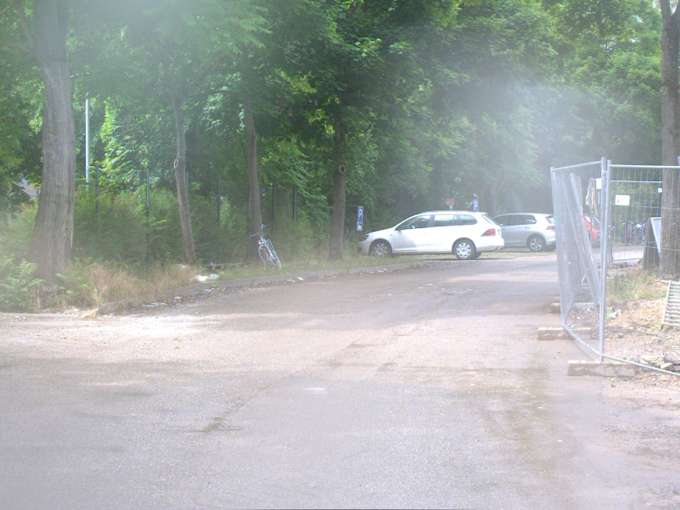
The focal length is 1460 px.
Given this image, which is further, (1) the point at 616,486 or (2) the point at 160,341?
(2) the point at 160,341

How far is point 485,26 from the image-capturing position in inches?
1340

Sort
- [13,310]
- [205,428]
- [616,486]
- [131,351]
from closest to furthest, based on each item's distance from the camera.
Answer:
[616,486] → [205,428] → [131,351] → [13,310]

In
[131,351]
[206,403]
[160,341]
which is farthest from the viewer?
[160,341]

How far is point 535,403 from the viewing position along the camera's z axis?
11594 millimetres

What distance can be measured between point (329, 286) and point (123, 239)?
422cm

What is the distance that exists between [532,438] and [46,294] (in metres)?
11.8

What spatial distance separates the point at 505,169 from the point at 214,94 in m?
26.8

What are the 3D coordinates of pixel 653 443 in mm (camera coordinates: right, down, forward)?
(2127, 1270, 9876)

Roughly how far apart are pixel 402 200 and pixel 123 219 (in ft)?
90.9

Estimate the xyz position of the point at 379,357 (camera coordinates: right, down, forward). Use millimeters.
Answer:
(421, 1092, 15605)

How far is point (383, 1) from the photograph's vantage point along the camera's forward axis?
31.4 m

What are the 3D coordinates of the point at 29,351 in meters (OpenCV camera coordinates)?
(-3.38, 1.04, 15.92)

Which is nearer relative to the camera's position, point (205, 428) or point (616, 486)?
point (616, 486)

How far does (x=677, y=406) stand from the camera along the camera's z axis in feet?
37.8

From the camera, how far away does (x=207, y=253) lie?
89.0 ft

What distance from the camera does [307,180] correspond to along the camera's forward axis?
137ft

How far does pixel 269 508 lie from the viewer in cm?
757

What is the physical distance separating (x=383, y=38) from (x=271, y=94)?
276 cm

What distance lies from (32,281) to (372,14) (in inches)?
702

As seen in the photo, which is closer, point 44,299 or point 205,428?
point 205,428

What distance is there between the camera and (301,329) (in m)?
18.7

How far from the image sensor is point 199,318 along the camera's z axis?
65.7 ft
